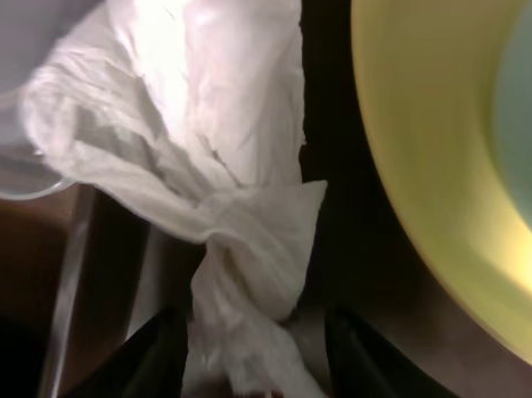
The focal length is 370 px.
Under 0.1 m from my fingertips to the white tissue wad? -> Yes.
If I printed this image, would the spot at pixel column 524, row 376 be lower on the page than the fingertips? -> Yes.
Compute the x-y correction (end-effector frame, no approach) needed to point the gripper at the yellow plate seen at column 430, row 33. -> Right: 0.046 m; up: 0.068 m.
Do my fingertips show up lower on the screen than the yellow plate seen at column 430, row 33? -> Yes.
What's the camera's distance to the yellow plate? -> 0.094 m.
